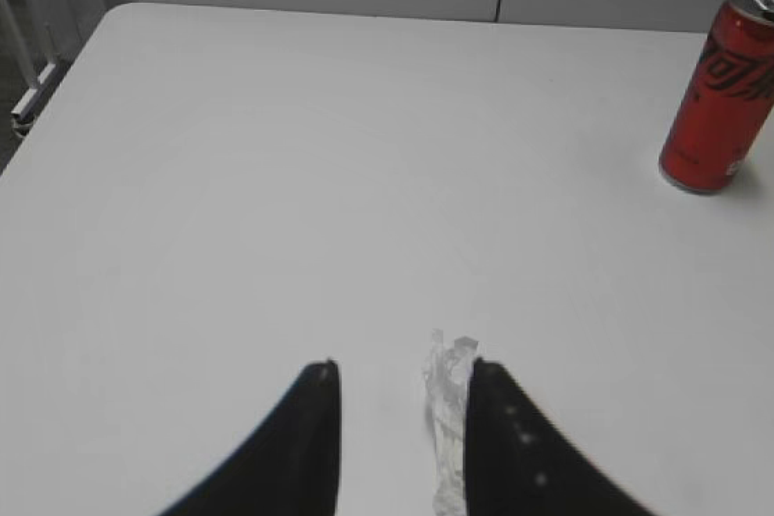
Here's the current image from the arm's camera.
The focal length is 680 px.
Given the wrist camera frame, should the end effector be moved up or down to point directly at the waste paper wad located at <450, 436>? Head down to aim at the waste paper wad located at <450, 436>.
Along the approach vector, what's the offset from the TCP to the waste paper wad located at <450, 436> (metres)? Roughly 0.212 meters ahead of the tips.
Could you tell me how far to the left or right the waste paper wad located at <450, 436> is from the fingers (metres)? 0.029 meters right, more or less.
